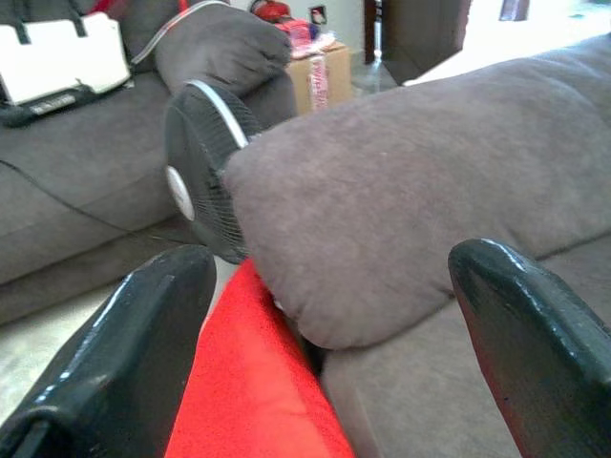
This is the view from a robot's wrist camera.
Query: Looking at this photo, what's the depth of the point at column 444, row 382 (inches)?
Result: Somewhere near 13.4 inches.
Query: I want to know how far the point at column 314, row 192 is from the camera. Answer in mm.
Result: The point at column 314, row 192 sits about 377 millimetres away.
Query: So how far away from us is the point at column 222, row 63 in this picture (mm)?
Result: The point at column 222, row 63 sits about 778 millimetres away.
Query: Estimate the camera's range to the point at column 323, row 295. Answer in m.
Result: Roughly 0.354 metres from the viewpoint.
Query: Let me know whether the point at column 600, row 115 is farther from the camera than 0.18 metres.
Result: yes
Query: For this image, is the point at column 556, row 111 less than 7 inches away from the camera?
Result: no
